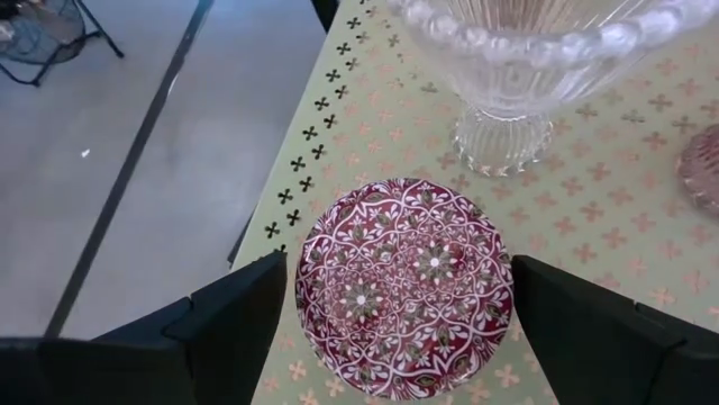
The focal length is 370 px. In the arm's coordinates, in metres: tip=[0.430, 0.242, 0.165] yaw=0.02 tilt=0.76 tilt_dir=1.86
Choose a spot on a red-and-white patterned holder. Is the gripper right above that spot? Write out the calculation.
Red-and-white patterned holder: pixel (402, 287)
Where the gripper would land: (396, 269)
Error right in the image ≈ 0.003 m
Error up in the image ≈ -0.007 m
Image right, in the arm's axes = (cos(yaw), sin(yaw)) = (cos(0.02), sin(0.02)) = (1.000, 0.020)
Image up, in the arm's axes = (-sin(yaw), cos(yaw)) = (-0.020, 1.000)
Move = error right × image right + error up × image up = 0.003 × (1.000, 0.020) + (-0.007) × (-0.020, 1.000) = (0.003, -0.007) m
Goal = tip + move = (0.430, 0.242) + (0.003, -0.007) = (0.433, 0.235) m
Distance to move = √(0.003² + (-0.007)²) = 0.008 m
Lined up (within 0.02 m)? 0.008 < 0.02, so yes
